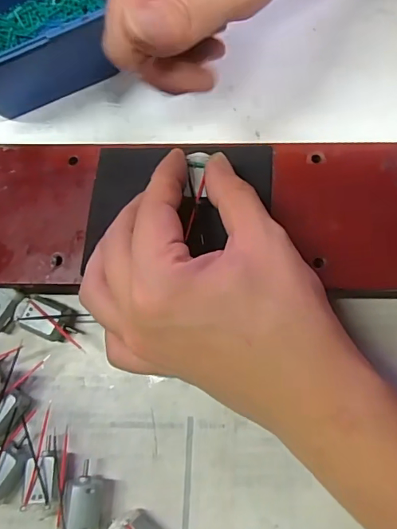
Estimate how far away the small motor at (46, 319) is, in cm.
25.4
